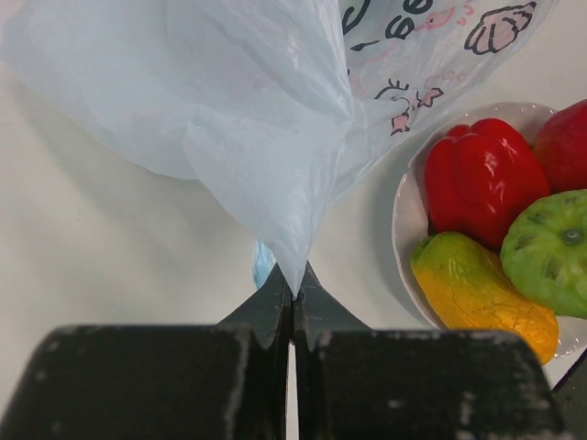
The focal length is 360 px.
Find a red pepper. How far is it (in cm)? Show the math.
Location: (483, 174)
Edges: (435, 229), (522, 136)
Apparent span = √((522 - 435)² + (229 - 136)²) = 127 px
True span ≈ 8.7 cm
Depth = focal length · true span / apparent span = 360 · 8.7 / 127 = 24.7 cm
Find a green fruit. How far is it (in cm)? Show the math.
Location: (543, 256)
Edges: (543, 198), (543, 304)
Apparent span = 304 - 198 = 106 px
True span ≈ 6.1 cm
Depth = focal length · true span / apparent span = 360 · 6.1 / 106 = 20.7 cm
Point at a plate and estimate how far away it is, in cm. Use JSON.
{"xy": [526, 116], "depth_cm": 29.6}
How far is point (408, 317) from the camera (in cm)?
31.2
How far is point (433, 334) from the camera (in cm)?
3.5
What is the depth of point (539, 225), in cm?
20.0
